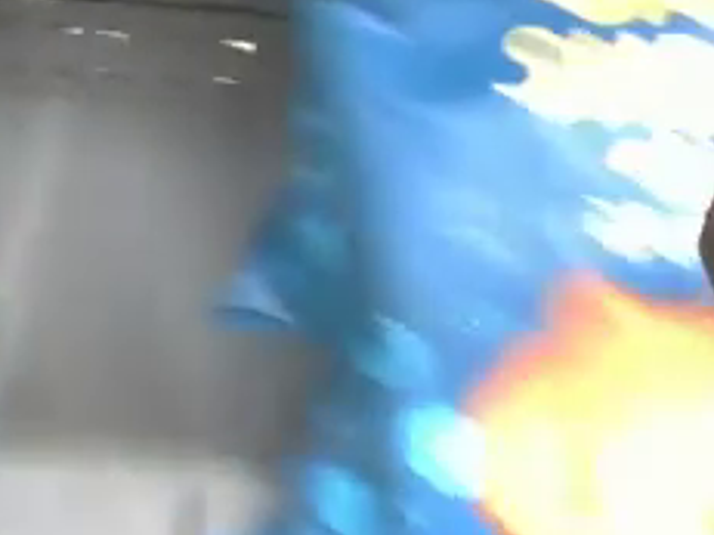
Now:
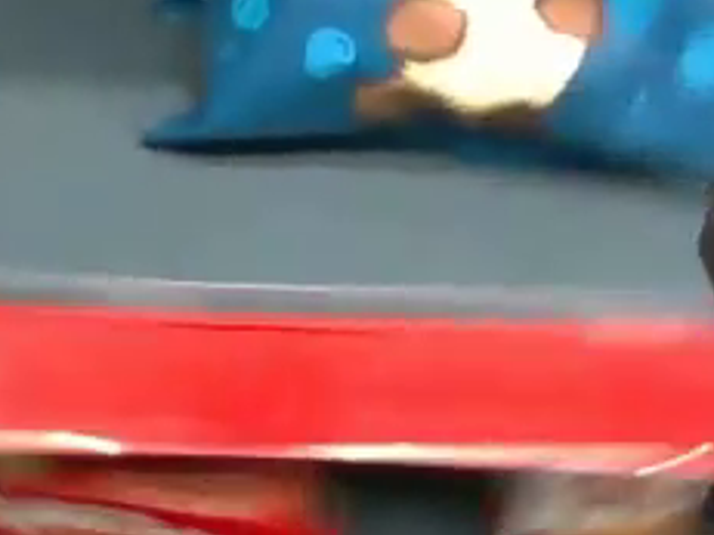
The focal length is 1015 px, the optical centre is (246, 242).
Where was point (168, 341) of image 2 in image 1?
out of view
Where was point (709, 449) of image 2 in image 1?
out of view
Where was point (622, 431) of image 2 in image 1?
out of view
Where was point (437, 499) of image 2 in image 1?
out of view
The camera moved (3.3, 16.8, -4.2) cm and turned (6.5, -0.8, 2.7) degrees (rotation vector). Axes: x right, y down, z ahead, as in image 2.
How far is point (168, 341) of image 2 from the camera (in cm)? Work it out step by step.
Same point in image 1: out of view, so can't triangulate
Depth by eye ≈ 27.7 cm
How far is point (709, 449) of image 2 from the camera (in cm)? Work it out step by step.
Same point in image 1: out of view, so can't triangulate
Depth by eye ≈ 28.6 cm
